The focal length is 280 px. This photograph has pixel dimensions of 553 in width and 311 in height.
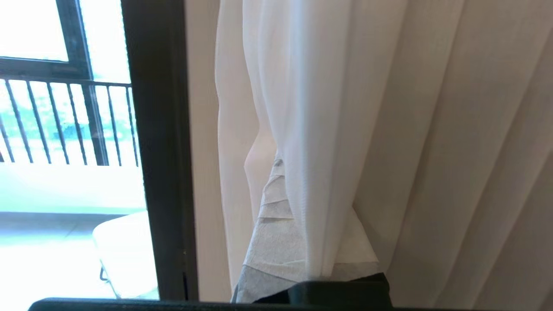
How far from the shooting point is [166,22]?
0.329 meters

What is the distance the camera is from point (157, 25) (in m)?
0.333

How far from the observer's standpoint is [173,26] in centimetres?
32.5

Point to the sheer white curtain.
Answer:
(319,130)

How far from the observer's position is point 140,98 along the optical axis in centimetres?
37.5

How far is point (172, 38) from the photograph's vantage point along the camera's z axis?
332mm

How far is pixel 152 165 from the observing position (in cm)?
41.5
